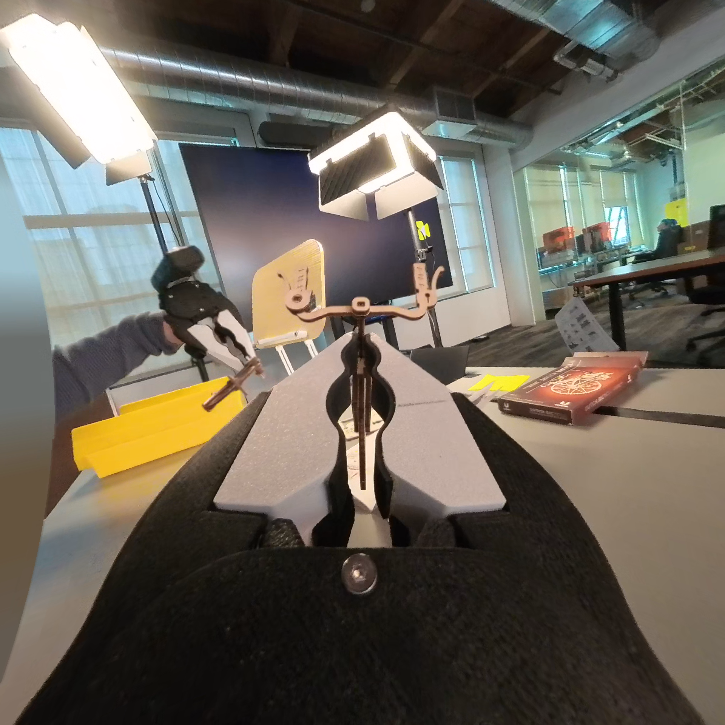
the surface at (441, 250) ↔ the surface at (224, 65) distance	2.08 m
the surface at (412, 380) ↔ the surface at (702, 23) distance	5.41 m
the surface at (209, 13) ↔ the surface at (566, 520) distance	3.83 m
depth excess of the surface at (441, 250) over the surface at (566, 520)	2.32 m
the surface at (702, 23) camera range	2.93 m
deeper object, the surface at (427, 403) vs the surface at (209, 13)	the surface at (209, 13)
